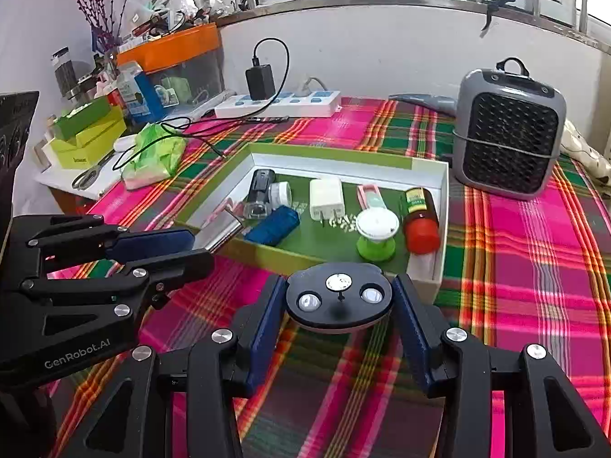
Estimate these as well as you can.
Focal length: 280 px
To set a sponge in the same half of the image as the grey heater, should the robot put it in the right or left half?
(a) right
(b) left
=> a
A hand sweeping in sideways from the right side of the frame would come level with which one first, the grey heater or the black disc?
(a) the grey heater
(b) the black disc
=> a
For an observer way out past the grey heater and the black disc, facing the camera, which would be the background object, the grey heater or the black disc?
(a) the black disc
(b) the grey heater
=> a
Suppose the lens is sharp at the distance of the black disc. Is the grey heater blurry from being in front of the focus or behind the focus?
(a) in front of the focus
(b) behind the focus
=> b
